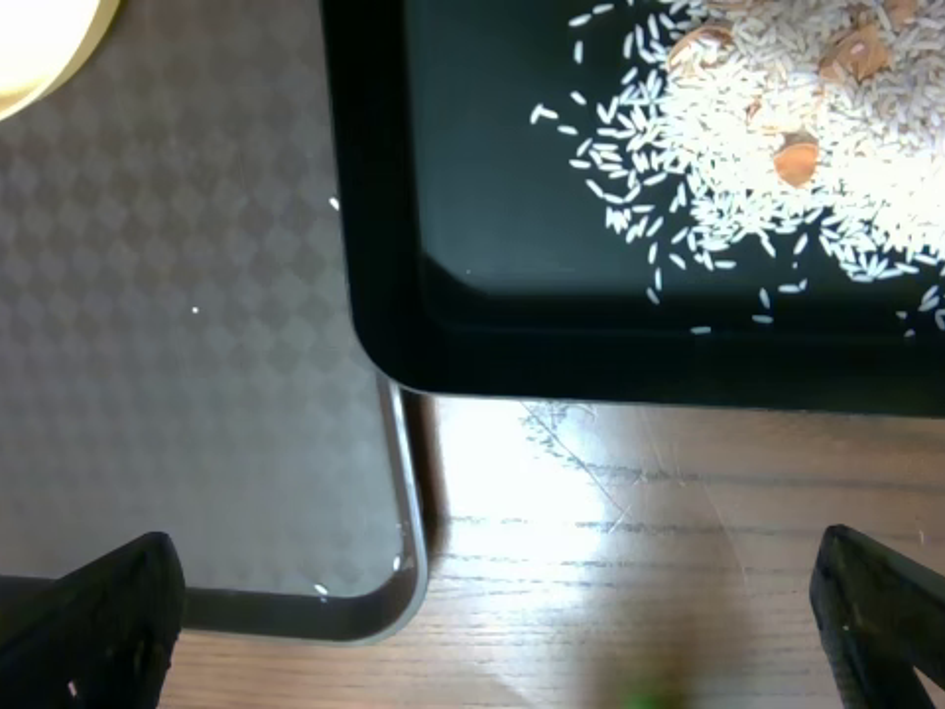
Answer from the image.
[request] Is my end effector aligned on the black tray at x=504, y=312 inside 3cm?
[reply] yes
